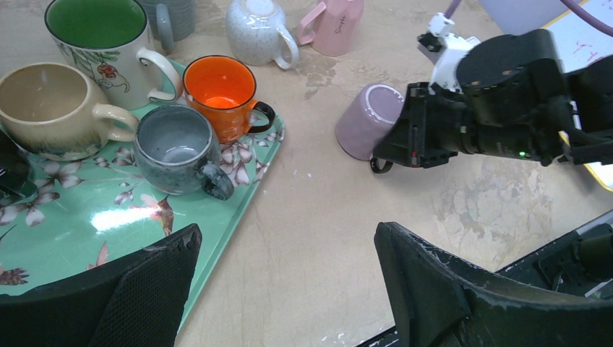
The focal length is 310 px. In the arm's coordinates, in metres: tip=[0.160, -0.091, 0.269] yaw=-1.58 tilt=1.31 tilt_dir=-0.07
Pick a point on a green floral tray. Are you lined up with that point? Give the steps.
Green floral tray: at (87, 217)
Spot straight below the gripper: (256, 292)
Gap right in the picture ~ -0.204 m
Gap up in the picture ~ 0.077 m
Picture right, in the arm's axes = (cos(yaw), sin(yaw)) = (cos(-1.58), sin(-1.58)) = (-0.009, -1.000)
Picture up, in the arm's axes = (-sin(yaw), cos(yaw)) = (1.000, -0.009)
Move = gap right * picture right + gap up * picture up = -0.204 * (-0.009, -1.000) + 0.077 * (1.000, -0.009) = (0.079, 0.203) m
Goal = tip + move = (0.160, -0.091) + (0.079, 0.203) = (0.239, 0.112) m
Length of the move = sqrt(0.079**2 + 0.203**2) = 0.218 m
Lined up (within 0.02 m)? 0.218 >= 0.02, so no
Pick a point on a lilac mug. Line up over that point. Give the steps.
Lilac mug: at (364, 118)
Spot straight below the gripper: (256, 292)
Gap right in the picture ~ 0.125 m
Gap up in the picture ~ 0.220 m
Picture right, in the arm's axes = (cos(yaw), sin(yaw)) = (cos(-1.58), sin(-1.58)) = (-0.009, -1.000)
Picture up, in the arm's axes = (-sin(yaw), cos(yaw)) = (1.000, -0.009)
Move = gap right * picture right + gap up * picture up = 0.125 * (-0.009, -1.000) + 0.220 * (1.000, -0.009) = (0.219, -0.127) m
Goal = tip + move = (0.160, -0.091) + (0.219, -0.127) = (0.379, -0.218) m
Length of the move = sqrt(0.219**2 + (-0.127)**2) = 0.253 m
Lined up already (within 0.02 m)? 0.253 >= 0.02, so no
